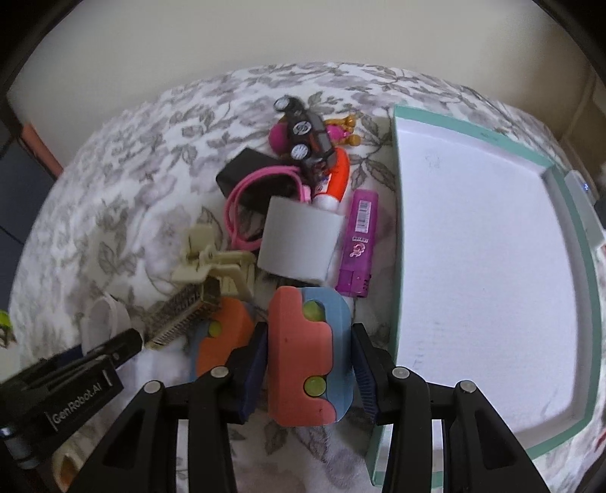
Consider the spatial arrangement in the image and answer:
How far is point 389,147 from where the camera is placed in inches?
7.66

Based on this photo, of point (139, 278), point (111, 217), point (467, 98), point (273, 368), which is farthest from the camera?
point (467, 98)

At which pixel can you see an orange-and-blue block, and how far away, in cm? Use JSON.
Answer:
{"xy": [308, 357], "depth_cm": 10.6}

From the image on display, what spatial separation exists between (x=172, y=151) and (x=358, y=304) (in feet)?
0.941

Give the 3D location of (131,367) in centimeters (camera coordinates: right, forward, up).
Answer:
(-14.6, 13.9, -8.4)

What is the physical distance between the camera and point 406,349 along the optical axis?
0.126 metres

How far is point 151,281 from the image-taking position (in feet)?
0.550

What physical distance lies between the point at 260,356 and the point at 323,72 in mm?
402

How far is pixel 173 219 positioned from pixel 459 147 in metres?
0.302

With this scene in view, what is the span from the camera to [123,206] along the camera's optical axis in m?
0.214

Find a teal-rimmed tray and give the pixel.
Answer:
[397, 228]

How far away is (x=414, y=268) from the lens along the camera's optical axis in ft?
0.476

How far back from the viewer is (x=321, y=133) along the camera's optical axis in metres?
0.135

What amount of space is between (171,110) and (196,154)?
0.220 metres

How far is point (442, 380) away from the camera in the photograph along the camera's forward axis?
11.5 cm

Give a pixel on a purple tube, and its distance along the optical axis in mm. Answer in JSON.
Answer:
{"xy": [358, 242], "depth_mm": 148}

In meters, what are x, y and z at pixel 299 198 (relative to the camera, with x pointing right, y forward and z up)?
(-0.006, 0.153, 0.046)

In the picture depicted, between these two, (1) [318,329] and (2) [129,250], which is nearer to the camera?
(1) [318,329]

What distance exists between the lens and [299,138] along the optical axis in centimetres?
13.4

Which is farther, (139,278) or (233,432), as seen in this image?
(139,278)
